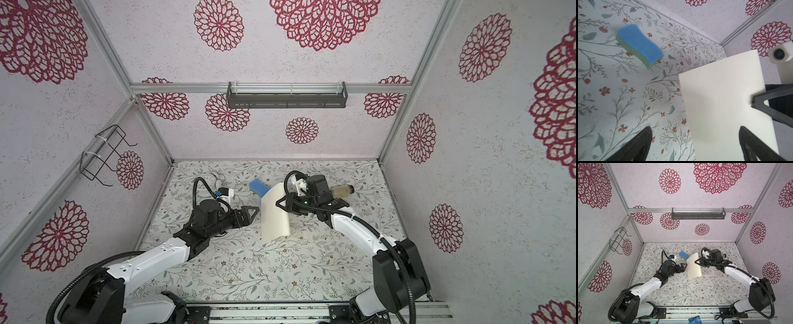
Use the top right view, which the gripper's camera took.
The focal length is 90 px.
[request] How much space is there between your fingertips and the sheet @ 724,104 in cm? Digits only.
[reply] 7.3
